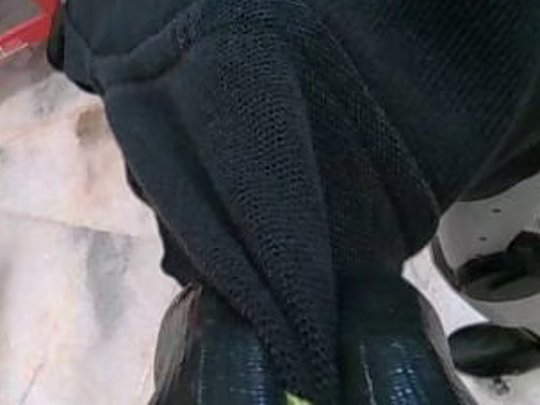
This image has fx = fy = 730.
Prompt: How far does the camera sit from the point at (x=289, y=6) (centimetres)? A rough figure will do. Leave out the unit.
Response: 9

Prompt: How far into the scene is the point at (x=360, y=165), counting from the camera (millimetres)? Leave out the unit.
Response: 89

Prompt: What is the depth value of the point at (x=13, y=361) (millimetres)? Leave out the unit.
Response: 1086

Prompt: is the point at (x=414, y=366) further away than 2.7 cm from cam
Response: yes

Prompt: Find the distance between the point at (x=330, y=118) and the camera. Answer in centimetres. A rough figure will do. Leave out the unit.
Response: 9

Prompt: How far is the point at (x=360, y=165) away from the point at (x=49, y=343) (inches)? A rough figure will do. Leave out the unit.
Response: 43

